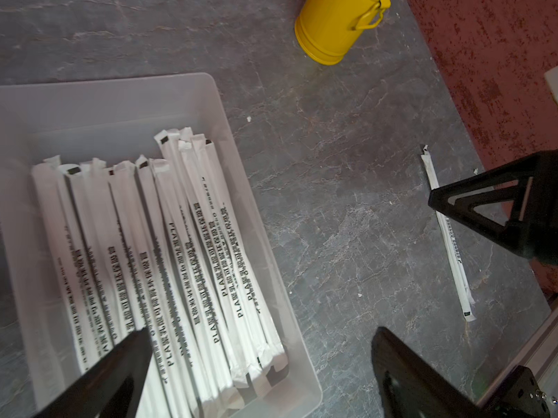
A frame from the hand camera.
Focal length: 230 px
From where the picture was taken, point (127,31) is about 25.4 centimetres away.
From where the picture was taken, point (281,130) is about 31.2 centimetres away.
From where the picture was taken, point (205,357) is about 20.6 centimetres away.
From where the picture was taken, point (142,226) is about 20.7 centimetres away.
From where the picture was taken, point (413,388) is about 7.4 centimetres away.
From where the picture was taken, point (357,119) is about 37.9 centimetres away.
